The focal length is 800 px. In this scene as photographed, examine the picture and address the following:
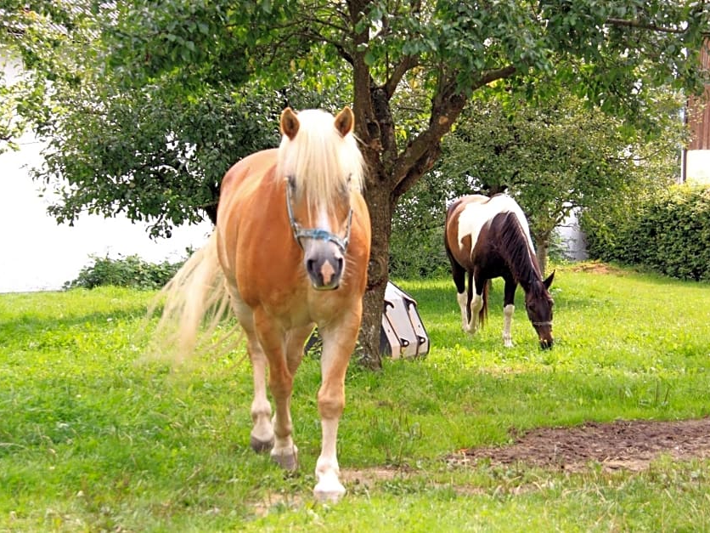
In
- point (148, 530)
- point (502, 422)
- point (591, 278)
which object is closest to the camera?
point (148, 530)

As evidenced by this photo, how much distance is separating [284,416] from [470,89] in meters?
2.89

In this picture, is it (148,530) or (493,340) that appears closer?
(148,530)

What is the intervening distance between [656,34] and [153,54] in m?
4.08

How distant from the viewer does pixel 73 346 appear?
27.9 feet

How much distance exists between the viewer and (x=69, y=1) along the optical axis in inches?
415

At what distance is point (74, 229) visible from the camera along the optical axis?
17.5 m

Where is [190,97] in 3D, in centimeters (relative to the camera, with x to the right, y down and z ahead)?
(-156, -161, 764)

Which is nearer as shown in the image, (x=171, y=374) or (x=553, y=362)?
(x=171, y=374)

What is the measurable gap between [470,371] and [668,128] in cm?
839

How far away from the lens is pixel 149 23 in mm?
5724

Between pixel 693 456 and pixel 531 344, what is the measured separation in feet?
14.7

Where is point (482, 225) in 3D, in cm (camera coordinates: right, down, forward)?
(170, -54, 1066)

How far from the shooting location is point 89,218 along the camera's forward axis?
17661 mm

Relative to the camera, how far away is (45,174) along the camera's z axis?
42.5 ft

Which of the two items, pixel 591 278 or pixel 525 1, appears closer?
pixel 525 1

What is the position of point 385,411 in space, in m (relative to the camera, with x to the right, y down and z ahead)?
(0.23, 1.11, 6.17)

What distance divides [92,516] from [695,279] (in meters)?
19.1

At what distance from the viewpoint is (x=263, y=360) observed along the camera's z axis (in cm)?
554

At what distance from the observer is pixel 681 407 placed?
6474 millimetres

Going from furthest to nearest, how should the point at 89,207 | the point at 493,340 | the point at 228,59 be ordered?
the point at 89,207
the point at 493,340
the point at 228,59

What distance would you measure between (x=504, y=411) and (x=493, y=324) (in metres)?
5.41

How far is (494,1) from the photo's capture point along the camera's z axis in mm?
5611
